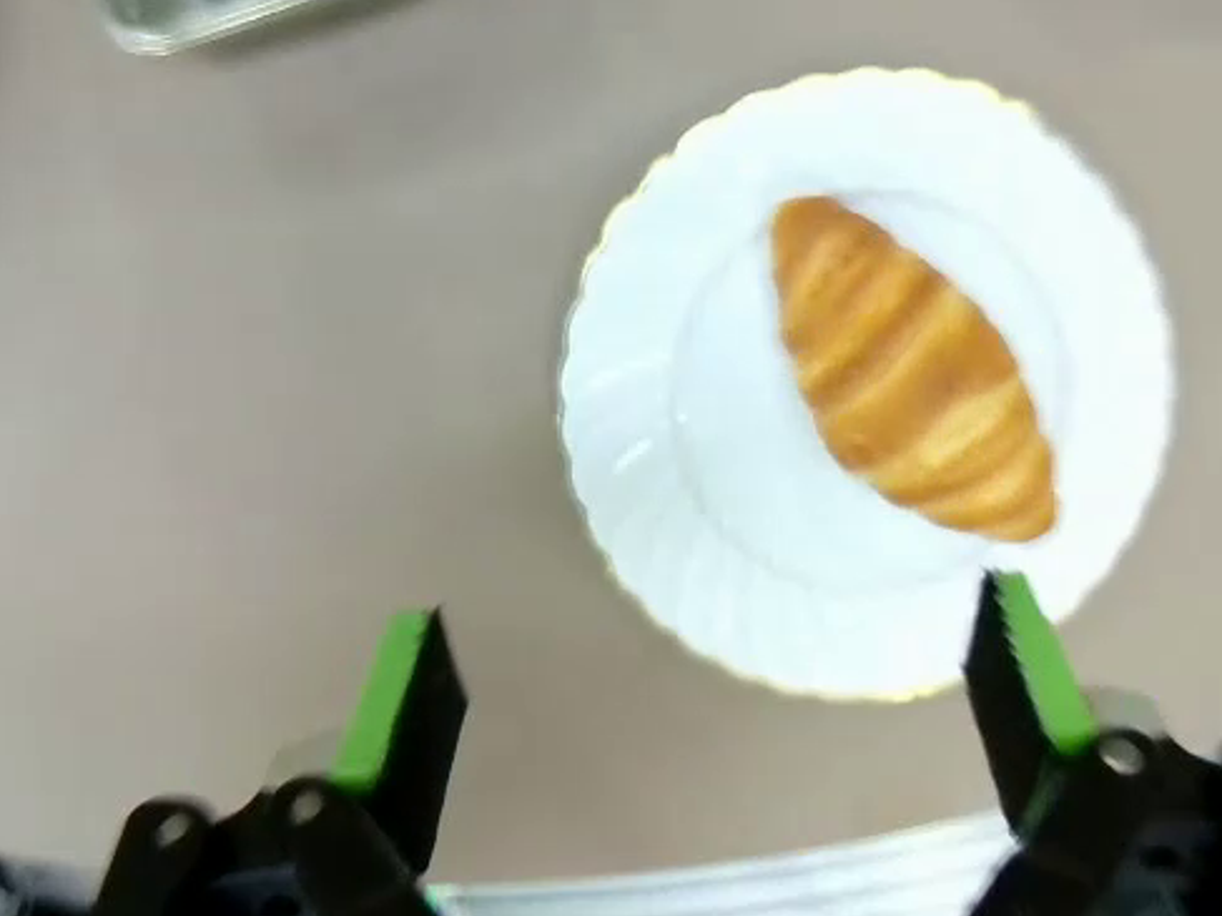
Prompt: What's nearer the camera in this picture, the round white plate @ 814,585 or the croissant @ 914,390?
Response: Pretty sure it's the croissant.

